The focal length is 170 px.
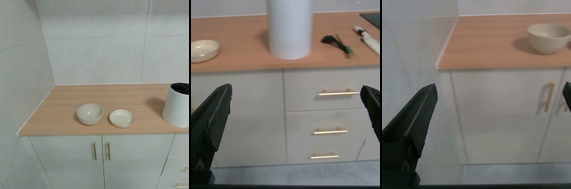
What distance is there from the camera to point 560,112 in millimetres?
669

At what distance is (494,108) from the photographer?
2.194 ft

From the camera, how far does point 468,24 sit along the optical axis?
83.1 centimetres

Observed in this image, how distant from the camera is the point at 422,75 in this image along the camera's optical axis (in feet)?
1.360

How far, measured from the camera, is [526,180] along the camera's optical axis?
0.959m

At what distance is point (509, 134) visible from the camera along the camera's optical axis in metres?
0.778

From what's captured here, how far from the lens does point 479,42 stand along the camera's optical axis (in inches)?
25.17

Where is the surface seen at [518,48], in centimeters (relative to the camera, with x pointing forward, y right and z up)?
(59.3, 14.9, 16.3)

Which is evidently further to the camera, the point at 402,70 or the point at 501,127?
the point at 501,127

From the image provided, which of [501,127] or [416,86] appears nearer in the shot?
[416,86]

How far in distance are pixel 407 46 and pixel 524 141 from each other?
67.6 centimetres

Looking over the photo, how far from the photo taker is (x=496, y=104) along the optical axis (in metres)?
0.655

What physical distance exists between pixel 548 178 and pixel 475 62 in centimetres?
83.4

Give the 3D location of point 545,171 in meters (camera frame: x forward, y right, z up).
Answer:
(0.981, 0.416, -0.462)

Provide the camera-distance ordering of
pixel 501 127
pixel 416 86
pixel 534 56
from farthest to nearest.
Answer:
pixel 501 127, pixel 534 56, pixel 416 86

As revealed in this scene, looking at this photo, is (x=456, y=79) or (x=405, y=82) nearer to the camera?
(x=405, y=82)

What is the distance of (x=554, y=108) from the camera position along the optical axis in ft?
2.143

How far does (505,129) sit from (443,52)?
0.419m

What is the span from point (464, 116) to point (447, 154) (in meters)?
0.158

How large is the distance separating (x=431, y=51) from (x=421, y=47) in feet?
0.222

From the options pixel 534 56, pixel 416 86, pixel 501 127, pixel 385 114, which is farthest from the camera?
pixel 501 127

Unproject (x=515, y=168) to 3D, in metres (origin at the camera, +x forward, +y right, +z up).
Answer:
(1.008, 0.237, -0.445)

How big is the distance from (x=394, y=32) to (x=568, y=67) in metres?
0.495
